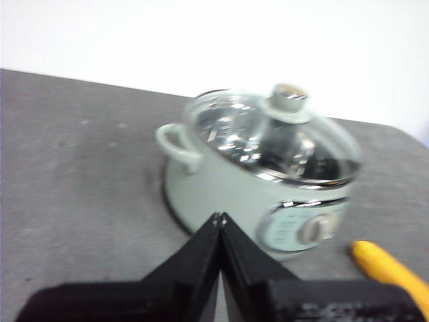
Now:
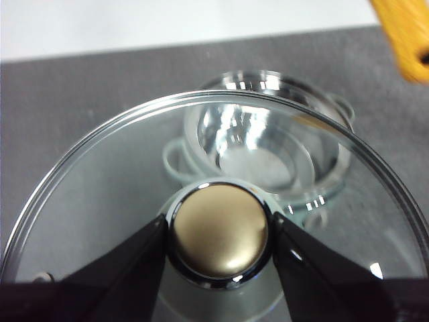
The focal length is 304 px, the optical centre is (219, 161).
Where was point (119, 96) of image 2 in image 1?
[117, 117]
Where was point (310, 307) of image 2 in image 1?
on the gripper
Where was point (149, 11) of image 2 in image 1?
[165, 58]
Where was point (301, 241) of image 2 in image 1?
on the gripper
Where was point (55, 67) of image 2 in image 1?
[60, 84]
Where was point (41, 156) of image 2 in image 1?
[18, 142]
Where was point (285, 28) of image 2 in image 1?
hidden
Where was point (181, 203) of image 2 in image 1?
moved
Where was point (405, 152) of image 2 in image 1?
[401, 217]
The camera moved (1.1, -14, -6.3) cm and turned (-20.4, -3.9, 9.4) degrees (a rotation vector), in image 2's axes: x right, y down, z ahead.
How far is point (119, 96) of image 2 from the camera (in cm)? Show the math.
Match in image 1: (117, 117)
Lens distortion: small
Without the rotation = (117, 117) rotated by (20.4, 3.9, -9.4) degrees = (114, 16)
Disparity in y = 16 - 96 = -80 px
Pixels from centre = 16 - 161 = -145 px
Depth = (focal length × move down - pixels from centre × move ahead) / disparity = (304 × (-14) - (-145) × (-6.3)) / (-80) = (-4256 - 913.5) / (-80) = -5169.5 / (-80) = 64.6 cm
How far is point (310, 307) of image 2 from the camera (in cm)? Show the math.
Match in image 1: it moves with the camera, so can't triangulate
Estimated depth ≈ 8.9 cm
